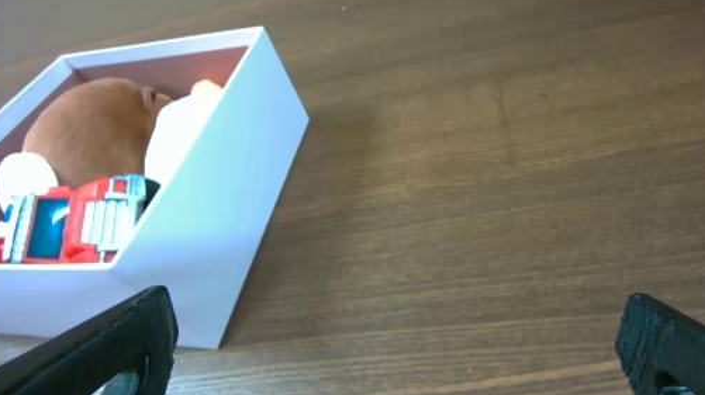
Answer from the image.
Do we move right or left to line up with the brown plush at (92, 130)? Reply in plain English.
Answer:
Should be left.
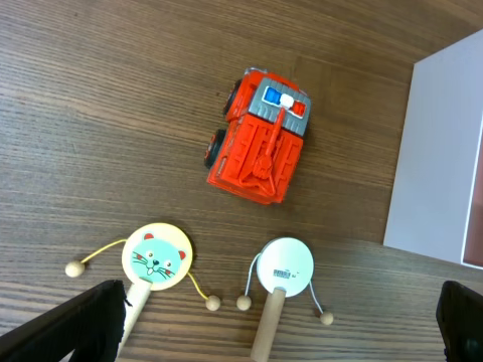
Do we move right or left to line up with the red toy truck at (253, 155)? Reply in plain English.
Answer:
Should be left.
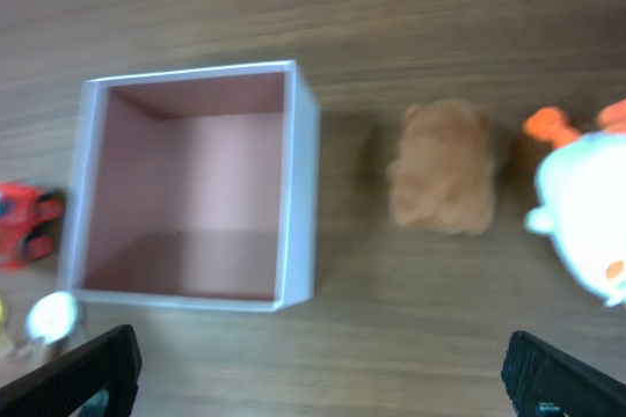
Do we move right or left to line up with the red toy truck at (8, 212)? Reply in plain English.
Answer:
Should be left.
